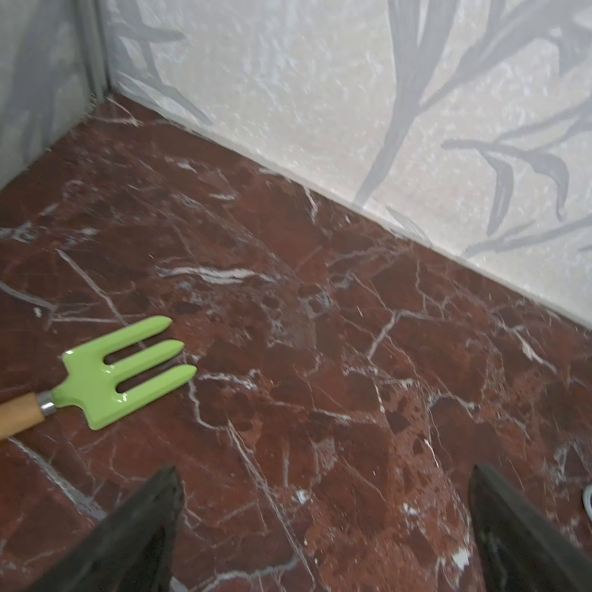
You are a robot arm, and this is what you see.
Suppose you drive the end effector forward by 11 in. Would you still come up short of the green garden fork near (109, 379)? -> No
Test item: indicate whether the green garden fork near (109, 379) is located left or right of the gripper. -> Pretty sure it's left.
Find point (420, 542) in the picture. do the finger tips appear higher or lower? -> The finger tips are higher in the picture.
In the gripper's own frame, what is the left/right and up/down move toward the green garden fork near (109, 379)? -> It's 7.2 in to the left and 3.9 in down in the gripper's frame.
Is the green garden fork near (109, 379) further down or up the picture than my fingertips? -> The green garden fork near (109, 379) is further up in the picture.
